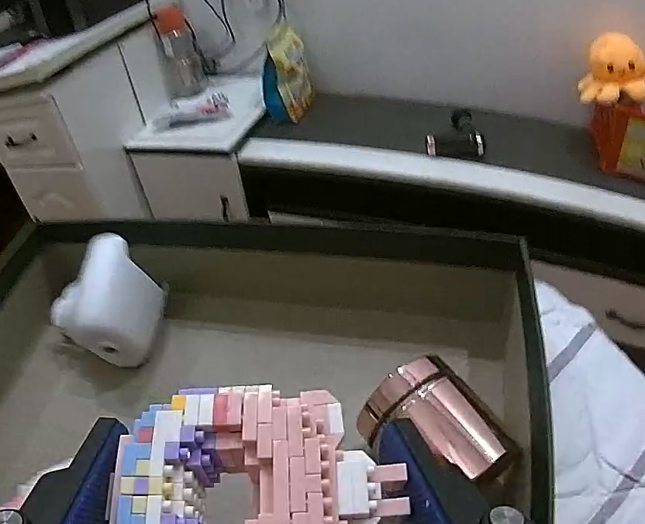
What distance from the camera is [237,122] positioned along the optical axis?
1.071 m

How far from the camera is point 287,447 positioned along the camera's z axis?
9.4cm

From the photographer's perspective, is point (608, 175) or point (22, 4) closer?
point (608, 175)

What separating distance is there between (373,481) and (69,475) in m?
0.064

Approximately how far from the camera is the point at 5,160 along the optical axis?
39.15 inches

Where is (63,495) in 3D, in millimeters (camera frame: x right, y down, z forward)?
(-48, 44, 73)

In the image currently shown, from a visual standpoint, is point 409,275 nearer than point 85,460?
No

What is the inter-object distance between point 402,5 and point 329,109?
1.068ft

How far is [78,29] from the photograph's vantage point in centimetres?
92.7

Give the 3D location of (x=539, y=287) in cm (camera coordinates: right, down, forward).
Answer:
(13.3, 1.3, 27.1)

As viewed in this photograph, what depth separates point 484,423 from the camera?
0.154 m

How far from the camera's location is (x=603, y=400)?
0.201 metres

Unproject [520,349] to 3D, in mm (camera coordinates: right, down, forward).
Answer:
(86, 35, 190)

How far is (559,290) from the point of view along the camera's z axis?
3.052 feet

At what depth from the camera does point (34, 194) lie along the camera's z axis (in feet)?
3.456

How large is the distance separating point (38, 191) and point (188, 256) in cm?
103.5

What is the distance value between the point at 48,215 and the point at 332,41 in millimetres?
867

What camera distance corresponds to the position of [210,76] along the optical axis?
50.48 inches

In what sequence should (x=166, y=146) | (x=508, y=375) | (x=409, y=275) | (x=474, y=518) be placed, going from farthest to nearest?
(x=166, y=146) → (x=409, y=275) → (x=508, y=375) → (x=474, y=518)

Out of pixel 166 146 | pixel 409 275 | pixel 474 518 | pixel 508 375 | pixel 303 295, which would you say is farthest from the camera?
pixel 166 146

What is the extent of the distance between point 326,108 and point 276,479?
1.157 meters

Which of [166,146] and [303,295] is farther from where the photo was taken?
[166,146]

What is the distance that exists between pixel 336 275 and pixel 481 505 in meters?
0.168
